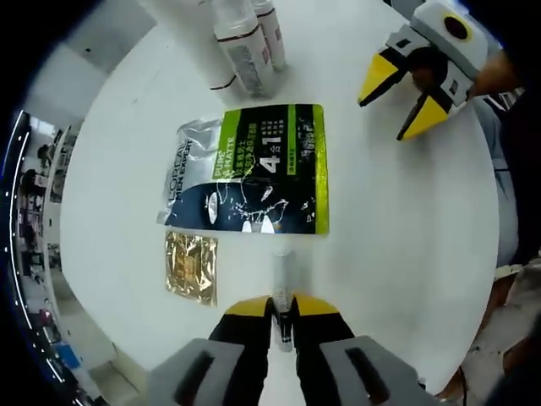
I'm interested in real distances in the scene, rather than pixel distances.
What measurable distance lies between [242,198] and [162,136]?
0.137 metres

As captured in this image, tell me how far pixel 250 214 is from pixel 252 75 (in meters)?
0.113

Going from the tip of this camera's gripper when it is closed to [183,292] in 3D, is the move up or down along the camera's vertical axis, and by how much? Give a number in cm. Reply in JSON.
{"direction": "down", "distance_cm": 2.2}

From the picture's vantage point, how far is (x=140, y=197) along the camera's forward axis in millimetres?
159

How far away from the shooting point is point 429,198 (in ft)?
0.367

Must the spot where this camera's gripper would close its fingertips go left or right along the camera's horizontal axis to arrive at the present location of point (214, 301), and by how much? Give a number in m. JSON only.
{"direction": "left", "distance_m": 0.052}

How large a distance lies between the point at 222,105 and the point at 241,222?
123 millimetres

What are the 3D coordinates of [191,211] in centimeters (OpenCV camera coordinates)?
(-7.5, -0.2, 14.1)

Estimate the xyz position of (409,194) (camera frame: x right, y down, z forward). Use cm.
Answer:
(10.6, -1.7, 11.6)

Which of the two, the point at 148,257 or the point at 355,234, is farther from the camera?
the point at 148,257

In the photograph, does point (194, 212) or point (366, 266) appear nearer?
point (366, 266)

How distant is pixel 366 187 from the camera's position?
12.3 centimetres

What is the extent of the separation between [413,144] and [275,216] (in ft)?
0.463

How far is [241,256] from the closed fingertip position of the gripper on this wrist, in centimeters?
3.3

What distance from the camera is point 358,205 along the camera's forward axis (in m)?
0.123

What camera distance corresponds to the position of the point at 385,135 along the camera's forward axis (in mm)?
124

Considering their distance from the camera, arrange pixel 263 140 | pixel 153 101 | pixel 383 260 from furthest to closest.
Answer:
pixel 153 101
pixel 263 140
pixel 383 260

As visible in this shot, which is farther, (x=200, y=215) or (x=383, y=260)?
(x=200, y=215)

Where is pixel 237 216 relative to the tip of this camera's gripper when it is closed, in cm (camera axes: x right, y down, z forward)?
(-2.9, -4.9, 1.0)

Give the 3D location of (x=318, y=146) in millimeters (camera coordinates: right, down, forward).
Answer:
(31, -53, 131)

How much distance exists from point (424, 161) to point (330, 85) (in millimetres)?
114

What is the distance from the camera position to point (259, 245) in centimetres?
13.2

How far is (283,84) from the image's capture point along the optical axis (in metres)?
0.144

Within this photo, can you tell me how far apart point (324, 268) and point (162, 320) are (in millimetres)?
181

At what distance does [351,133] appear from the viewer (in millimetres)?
129

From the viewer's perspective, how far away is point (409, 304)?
0.345ft

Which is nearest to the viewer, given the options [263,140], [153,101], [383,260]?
[383,260]
